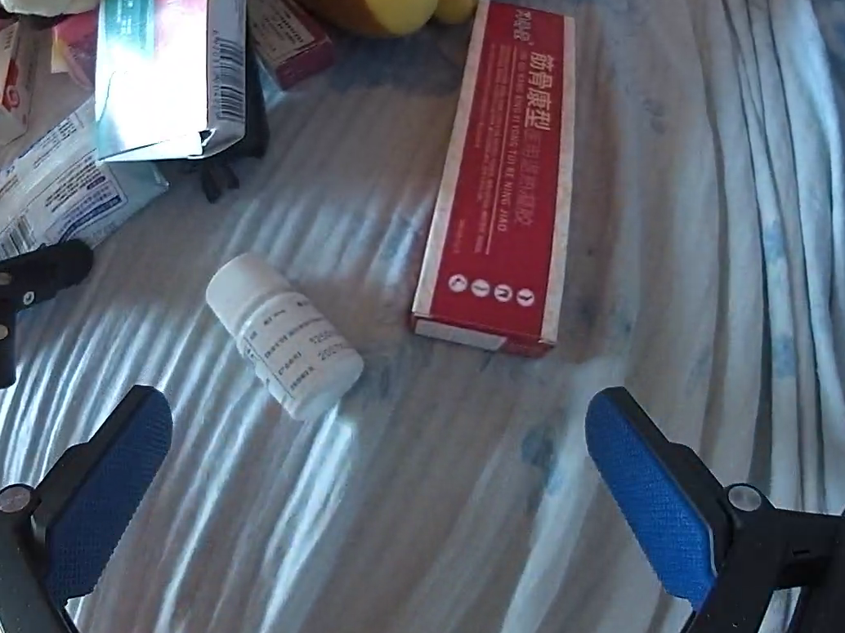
[request] Would cropping away the left half of this picture keep the white pill bottle at [292, 332] in view?
[reply] no
[request] Which side of the white pill bottle at [292, 332] would you tap to send it away from the middle of the picture, left or right?
[reply] right
